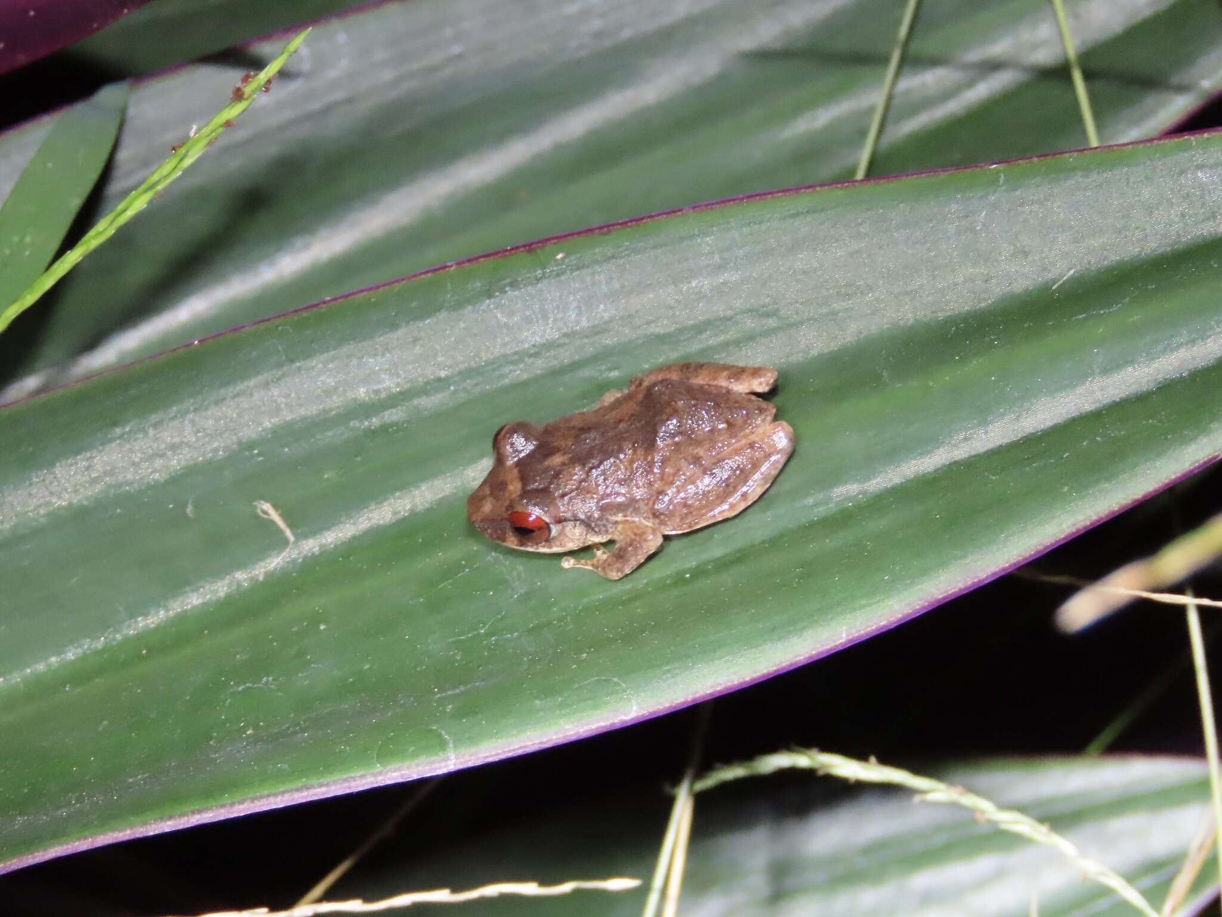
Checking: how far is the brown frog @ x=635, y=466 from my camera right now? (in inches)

3.5

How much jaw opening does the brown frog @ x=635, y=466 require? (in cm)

1.2

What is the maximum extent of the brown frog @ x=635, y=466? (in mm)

25

